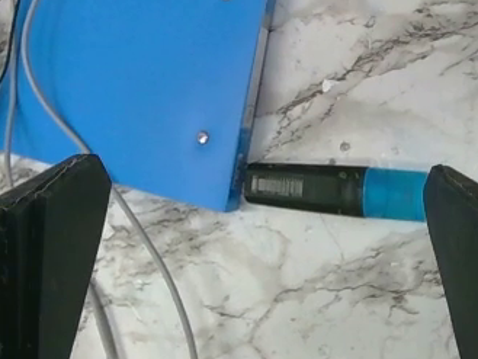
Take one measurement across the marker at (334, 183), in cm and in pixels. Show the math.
Actual span ≈ 2.5 cm
Endpoints: (333, 213), (336, 166)
Span in the image = √((336 − 333)² + (213 − 166)²) = 47 px
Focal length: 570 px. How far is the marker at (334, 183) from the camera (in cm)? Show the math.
Depth = focal length × actual span / span in the image = 570 × 2.5 / 47 = 30.3 cm
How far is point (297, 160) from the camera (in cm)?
33.7
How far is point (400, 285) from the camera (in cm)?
30.4
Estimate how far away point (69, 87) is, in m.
0.398
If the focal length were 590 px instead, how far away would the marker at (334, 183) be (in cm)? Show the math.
Depth = focal length × actual span / span in the image = 590 × 2.5 / 47 = 31.4 cm
